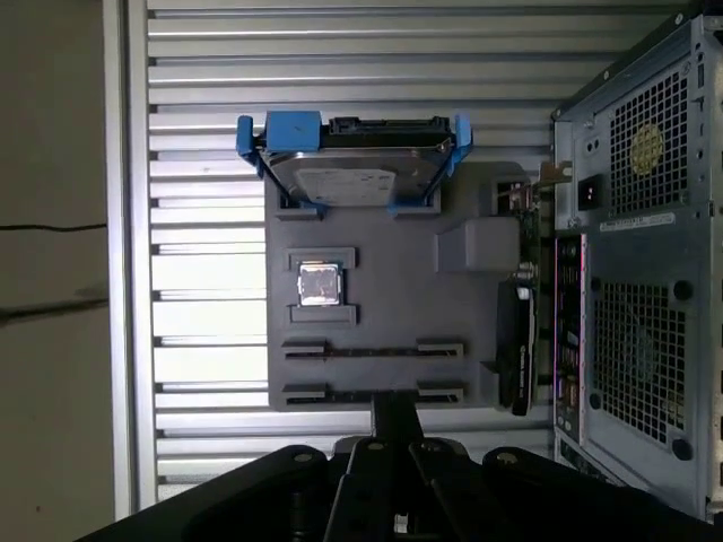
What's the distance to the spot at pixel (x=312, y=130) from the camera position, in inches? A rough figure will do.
9 in

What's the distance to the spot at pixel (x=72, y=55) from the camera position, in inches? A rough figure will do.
46 in

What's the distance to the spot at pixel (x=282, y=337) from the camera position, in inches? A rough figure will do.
15 in

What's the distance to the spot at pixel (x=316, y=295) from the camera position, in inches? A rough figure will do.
14 in

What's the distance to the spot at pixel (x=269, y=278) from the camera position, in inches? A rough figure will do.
15 in

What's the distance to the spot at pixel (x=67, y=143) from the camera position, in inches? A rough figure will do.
46 in

